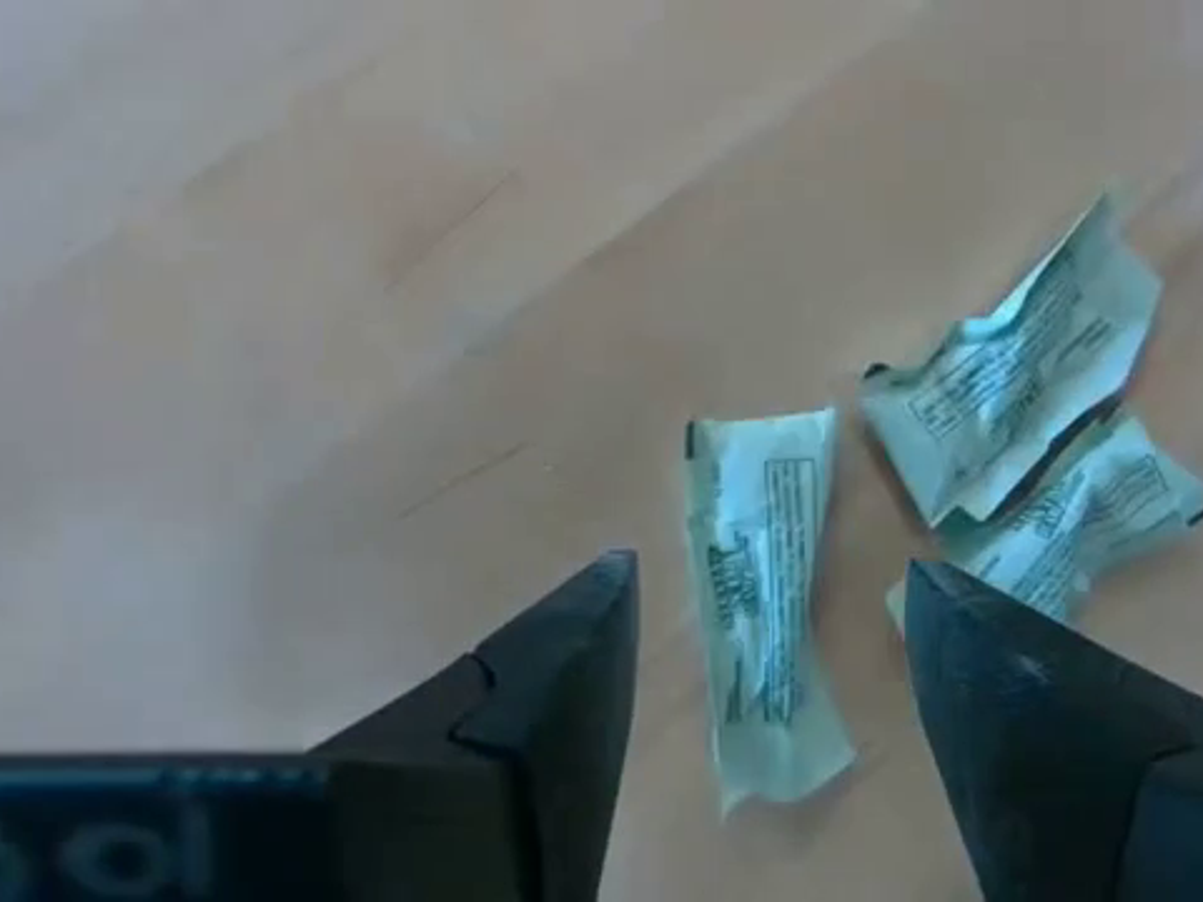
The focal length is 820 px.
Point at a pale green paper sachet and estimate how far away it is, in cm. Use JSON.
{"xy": [758, 459], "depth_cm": 12.9}
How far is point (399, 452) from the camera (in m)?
0.13
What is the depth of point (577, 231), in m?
0.13
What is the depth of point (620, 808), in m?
0.13
